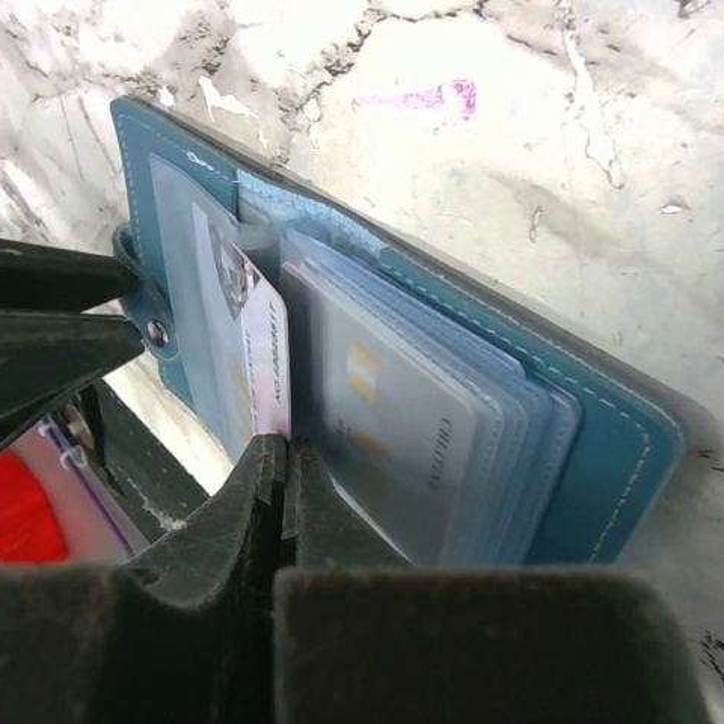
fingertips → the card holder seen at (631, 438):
0.078 m
